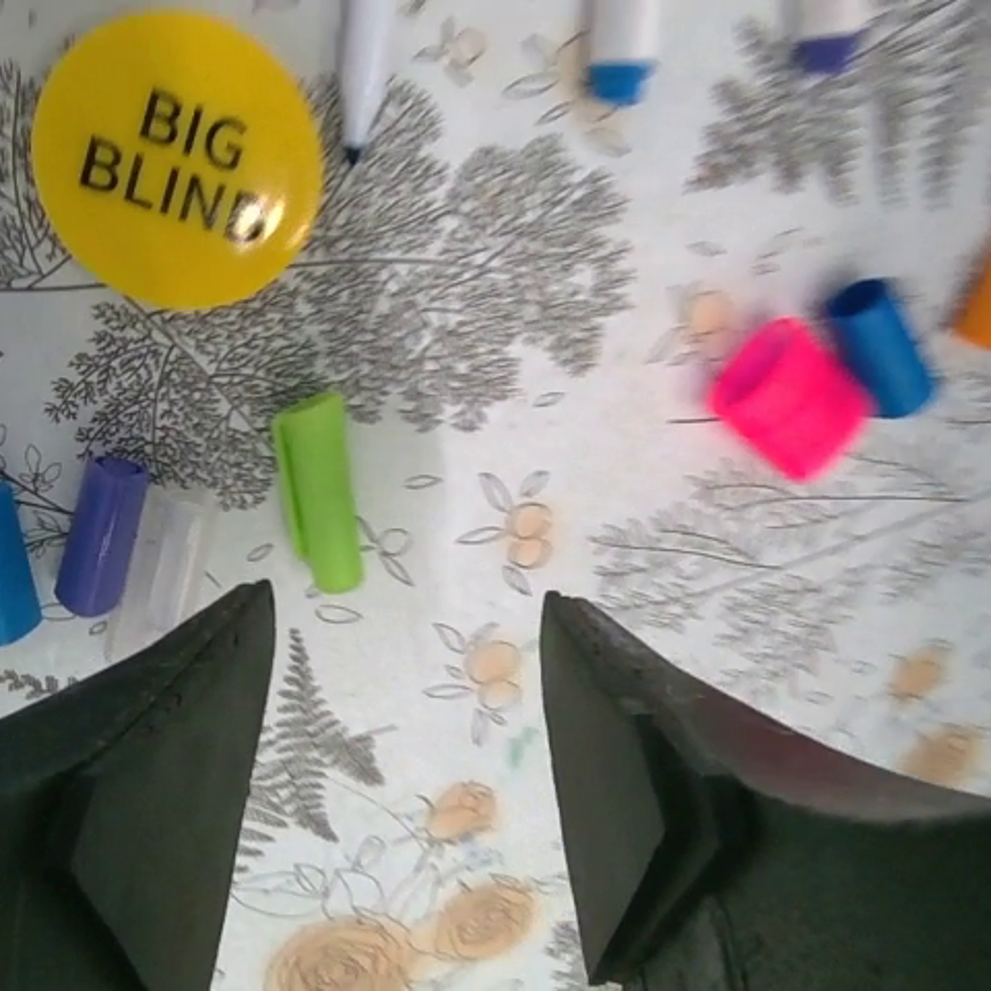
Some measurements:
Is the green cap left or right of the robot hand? left
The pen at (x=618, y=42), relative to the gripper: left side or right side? right
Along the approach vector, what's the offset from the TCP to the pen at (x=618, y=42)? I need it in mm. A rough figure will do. 90 mm
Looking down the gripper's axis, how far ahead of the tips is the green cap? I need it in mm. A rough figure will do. 41 mm
